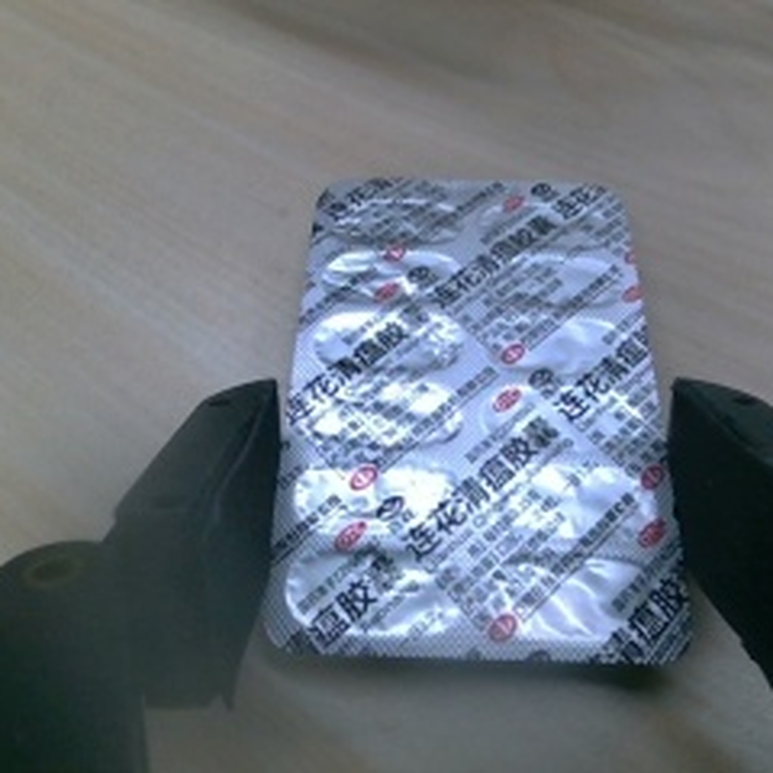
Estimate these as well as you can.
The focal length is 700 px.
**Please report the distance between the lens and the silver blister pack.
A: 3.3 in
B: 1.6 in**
A

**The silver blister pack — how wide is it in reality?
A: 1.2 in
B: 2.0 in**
B

